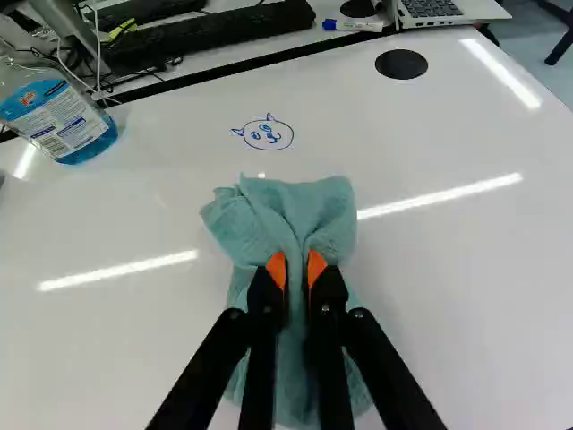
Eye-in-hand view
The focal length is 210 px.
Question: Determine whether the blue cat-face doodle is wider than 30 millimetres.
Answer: Yep.

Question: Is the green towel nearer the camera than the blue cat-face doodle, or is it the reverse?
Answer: The green towel is closer.

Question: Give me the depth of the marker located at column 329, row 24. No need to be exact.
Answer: I'd say 427 millimetres.

